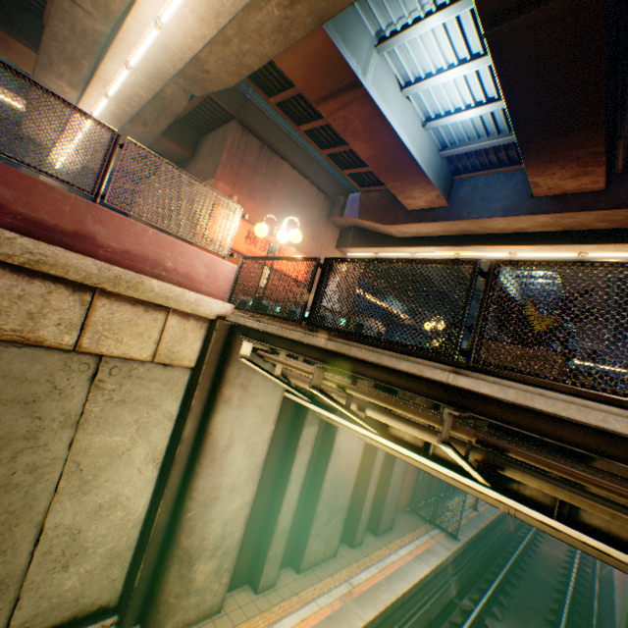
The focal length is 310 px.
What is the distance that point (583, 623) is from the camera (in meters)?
11.7

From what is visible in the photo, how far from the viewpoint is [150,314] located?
5625mm

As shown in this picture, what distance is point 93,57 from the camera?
441 inches

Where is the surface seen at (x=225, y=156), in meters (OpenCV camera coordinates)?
(-4.16, -7.37, 14.70)

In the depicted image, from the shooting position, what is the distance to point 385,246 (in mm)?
18188

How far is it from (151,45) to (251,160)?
7439 millimetres

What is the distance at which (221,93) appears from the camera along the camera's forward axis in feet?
46.8

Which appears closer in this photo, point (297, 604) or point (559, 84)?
point (297, 604)

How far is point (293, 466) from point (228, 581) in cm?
258

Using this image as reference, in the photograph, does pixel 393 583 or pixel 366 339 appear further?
pixel 393 583

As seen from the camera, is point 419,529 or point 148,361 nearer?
point 148,361

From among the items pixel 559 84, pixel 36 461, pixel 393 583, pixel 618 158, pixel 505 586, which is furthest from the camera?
pixel 505 586

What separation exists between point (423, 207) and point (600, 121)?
734 cm

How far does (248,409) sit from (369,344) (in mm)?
3212

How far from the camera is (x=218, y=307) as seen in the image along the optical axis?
6.36 meters

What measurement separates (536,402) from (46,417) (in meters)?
6.45

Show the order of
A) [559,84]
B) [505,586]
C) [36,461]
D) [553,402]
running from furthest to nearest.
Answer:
[505,586]
[559,84]
[36,461]
[553,402]

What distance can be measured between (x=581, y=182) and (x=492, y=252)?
4362mm

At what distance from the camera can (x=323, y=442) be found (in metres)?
8.94

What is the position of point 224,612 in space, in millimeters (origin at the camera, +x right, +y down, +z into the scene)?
(-1903, 6334, 6656)

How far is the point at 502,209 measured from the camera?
12.9m

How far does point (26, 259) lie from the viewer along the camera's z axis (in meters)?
4.25

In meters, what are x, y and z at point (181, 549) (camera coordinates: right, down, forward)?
(-2.51, 4.46, 5.93)
